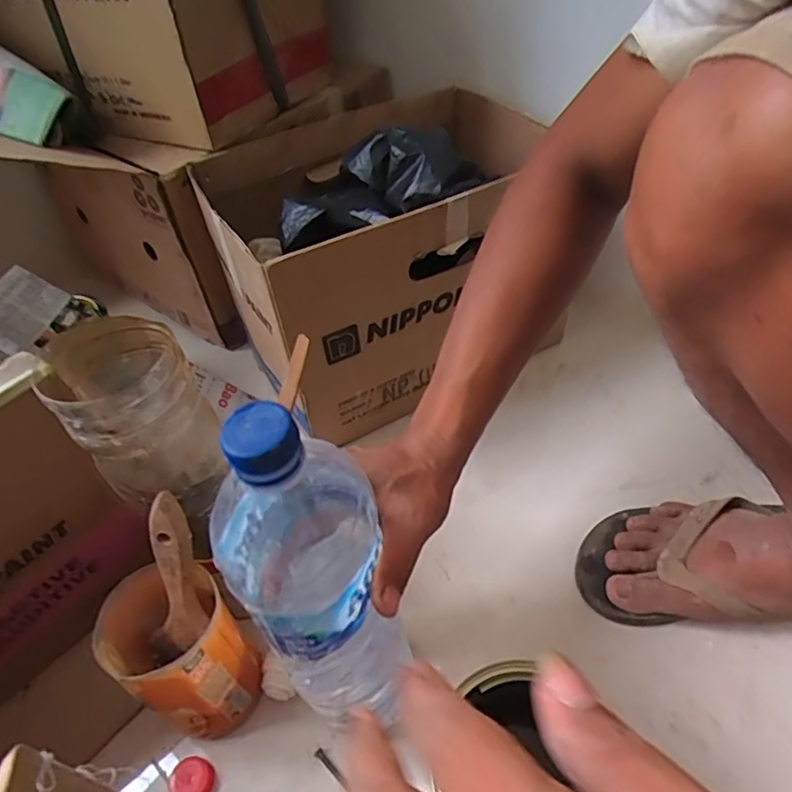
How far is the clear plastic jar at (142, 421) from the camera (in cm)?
39.8
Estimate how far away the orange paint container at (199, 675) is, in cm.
43.0
